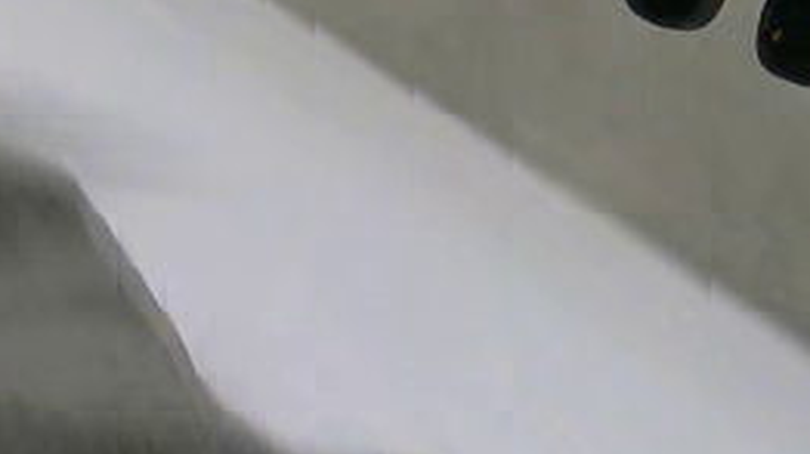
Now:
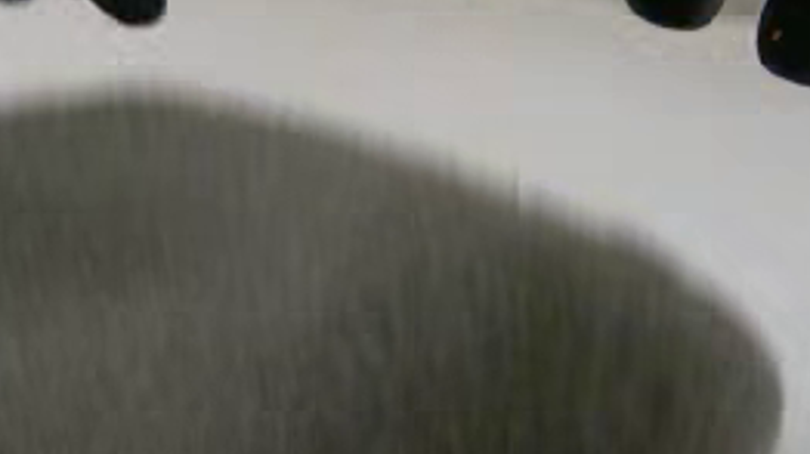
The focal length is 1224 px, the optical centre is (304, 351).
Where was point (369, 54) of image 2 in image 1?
[221, 91]
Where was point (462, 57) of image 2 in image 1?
[302, 126]
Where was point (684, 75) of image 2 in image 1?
[486, 215]
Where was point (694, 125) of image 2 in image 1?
[474, 260]
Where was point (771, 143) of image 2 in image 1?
[530, 300]
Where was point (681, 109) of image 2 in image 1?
[470, 243]
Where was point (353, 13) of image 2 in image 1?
[223, 50]
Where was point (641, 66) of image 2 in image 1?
[453, 193]
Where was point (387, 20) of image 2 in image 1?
[251, 67]
